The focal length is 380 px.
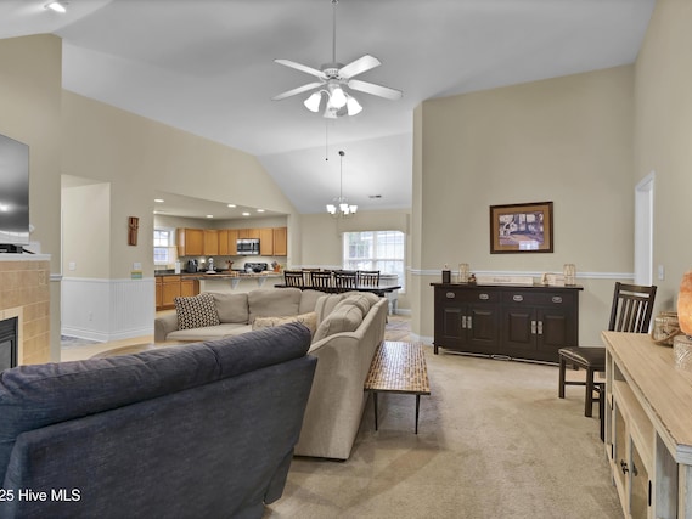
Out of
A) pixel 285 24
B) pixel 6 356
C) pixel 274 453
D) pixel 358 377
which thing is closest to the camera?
pixel 274 453

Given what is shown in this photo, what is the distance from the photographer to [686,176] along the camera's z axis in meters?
2.36

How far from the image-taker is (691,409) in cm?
104

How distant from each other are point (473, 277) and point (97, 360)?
418 cm

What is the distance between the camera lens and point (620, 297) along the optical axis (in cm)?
306

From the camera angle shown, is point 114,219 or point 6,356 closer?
point 6,356

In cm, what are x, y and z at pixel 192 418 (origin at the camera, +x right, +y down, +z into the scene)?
(-48, 51, 123)

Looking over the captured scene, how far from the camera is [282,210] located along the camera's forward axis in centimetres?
903

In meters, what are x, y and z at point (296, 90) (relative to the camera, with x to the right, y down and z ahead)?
(-0.46, -1.58, 3.56)

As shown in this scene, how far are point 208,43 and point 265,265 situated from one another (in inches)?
257

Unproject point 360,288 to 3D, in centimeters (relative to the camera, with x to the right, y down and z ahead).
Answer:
(25, 49, 643)

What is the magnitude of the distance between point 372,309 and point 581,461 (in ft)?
5.68

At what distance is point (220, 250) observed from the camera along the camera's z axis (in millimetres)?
10223

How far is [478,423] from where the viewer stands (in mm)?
2709

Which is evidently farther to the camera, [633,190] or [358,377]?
[633,190]

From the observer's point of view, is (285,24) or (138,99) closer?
(285,24)

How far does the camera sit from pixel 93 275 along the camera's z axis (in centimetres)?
560

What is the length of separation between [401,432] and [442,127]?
3.96 m

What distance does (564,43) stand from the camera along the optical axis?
3.80 m

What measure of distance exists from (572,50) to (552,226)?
6.22 ft

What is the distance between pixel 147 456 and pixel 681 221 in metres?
3.19

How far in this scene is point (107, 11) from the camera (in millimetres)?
3366

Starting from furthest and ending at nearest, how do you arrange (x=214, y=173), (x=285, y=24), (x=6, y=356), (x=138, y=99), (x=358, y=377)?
(x=214, y=173), (x=138, y=99), (x=285, y=24), (x=6, y=356), (x=358, y=377)
